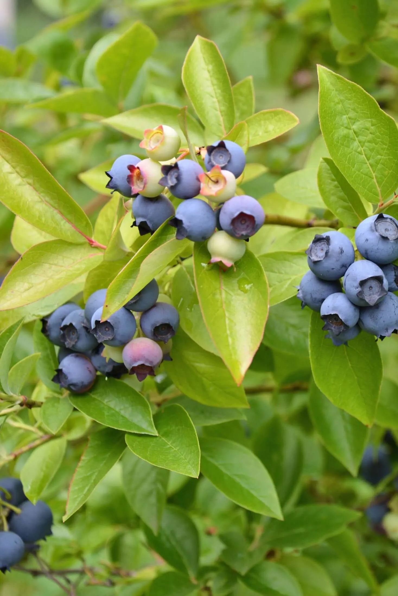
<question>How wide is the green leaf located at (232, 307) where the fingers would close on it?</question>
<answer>About 0.020 m.</answer>
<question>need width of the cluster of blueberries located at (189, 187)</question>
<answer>Close to 0.047 m.</answer>
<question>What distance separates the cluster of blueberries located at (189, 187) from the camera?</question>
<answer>It's roughly 0.273 m from the lens.</answer>
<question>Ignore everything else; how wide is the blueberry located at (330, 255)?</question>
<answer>Roughly 0.015 m.</answer>
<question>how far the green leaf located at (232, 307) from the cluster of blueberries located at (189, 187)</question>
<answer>Roughly 0.039 m.</answer>
